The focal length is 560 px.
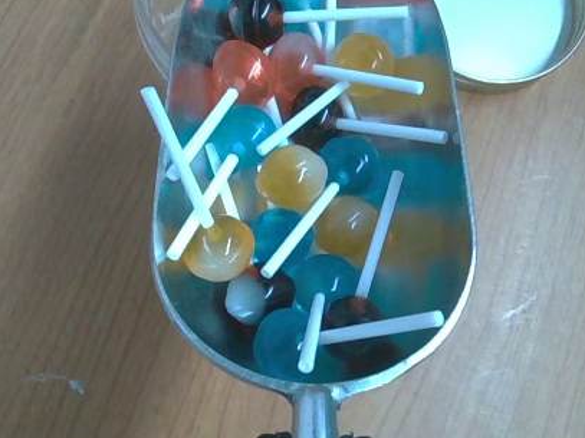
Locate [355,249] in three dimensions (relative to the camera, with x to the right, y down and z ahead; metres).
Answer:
(0.013, 0.006, 0.115)

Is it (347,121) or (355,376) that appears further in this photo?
(347,121)

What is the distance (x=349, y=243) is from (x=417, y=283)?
17mm

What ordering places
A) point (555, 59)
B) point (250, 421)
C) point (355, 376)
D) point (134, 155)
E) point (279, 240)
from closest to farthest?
point (355, 376) → point (279, 240) → point (250, 421) → point (134, 155) → point (555, 59)

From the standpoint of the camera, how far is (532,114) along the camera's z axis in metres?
0.23

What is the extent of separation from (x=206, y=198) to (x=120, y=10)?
14.1cm

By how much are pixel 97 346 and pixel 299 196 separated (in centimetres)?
10.9

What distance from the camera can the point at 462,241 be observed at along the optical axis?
3.98 inches

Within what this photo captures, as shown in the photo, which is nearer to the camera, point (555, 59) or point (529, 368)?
point (529, 368)

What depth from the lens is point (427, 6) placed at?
0.428ft

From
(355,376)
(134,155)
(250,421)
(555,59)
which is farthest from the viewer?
(555,59)

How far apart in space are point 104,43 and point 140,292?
94 millimetres

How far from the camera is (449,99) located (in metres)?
0.12

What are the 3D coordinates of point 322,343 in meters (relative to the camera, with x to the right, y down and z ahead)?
(0.005, 0.023, 0.100)

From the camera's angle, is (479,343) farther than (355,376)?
Yes

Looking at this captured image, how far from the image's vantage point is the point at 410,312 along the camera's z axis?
0.338ft

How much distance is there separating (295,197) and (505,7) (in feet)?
0.55

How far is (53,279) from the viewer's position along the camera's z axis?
19.2cm

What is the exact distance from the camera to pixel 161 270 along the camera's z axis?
0.10 m

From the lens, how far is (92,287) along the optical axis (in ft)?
0.63

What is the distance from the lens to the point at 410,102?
0.12m

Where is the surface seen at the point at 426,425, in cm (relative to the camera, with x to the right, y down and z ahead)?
(4.7, 7.3, 19.0)

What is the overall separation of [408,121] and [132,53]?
0.13 metres
